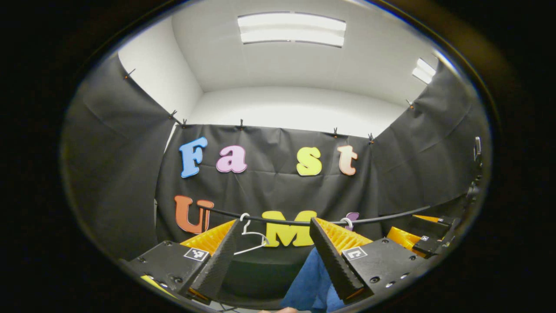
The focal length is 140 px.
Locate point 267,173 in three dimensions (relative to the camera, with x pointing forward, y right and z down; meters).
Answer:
(0.881, -0.057, 0.101)

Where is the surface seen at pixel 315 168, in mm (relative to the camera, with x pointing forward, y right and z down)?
(918, 265, 64)

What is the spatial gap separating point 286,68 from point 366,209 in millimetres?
2074

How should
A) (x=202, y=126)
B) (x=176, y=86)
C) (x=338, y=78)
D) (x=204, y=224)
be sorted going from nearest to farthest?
1. (x=204, y=224)
2. (x=202, y=126)
3. (x=176, y=86)
4. (x=338, y=78)

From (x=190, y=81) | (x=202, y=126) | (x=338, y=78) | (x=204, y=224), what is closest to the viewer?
(x=204, y=224)

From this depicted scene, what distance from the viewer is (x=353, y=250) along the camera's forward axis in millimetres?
62

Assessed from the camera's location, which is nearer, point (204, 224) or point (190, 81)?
point (204, 224)

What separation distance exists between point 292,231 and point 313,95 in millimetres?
1989

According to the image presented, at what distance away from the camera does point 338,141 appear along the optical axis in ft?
3.342

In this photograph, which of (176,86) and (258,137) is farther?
(176,86)

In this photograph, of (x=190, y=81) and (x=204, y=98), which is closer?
(x=190, y=81)

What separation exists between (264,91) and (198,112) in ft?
3.390

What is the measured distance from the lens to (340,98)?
179.2 cm

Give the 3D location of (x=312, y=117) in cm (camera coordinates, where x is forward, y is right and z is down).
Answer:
(168.3, 46.4, -61.8)

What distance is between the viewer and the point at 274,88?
6.133 feet

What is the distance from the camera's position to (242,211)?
30.27 inches

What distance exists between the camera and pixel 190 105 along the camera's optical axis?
1.574m

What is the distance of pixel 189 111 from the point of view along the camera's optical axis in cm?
158.4

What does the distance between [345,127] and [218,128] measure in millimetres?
1442

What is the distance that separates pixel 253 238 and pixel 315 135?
2.991 feet

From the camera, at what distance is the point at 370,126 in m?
1.432

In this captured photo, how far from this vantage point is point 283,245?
66.6 centimetres

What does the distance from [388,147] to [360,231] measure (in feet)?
2.337
